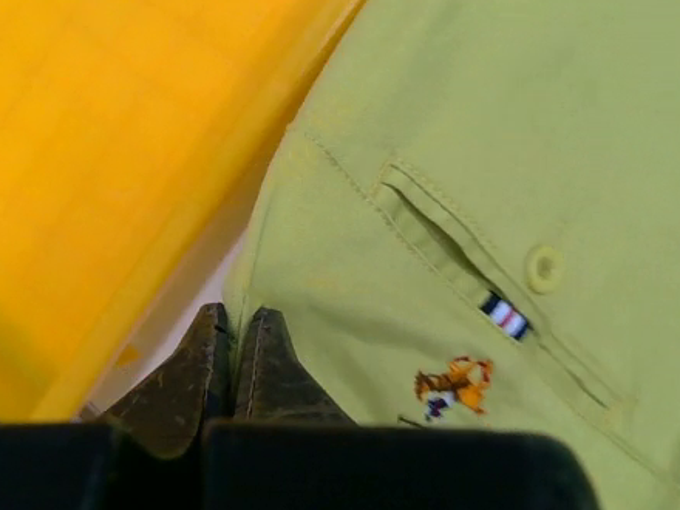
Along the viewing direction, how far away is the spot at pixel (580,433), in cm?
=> It's 22.3 centimeters away.
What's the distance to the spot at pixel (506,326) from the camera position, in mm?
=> Somewhere near 221 millimeters.
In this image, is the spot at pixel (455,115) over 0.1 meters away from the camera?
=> Yep
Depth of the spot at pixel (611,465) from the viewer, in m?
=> Somewhere near 0.223 meters.
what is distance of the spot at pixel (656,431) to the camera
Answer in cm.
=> Its depth is about 22.6 centimeters.
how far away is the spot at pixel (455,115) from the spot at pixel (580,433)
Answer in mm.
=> Estimated: 120 millimeters.
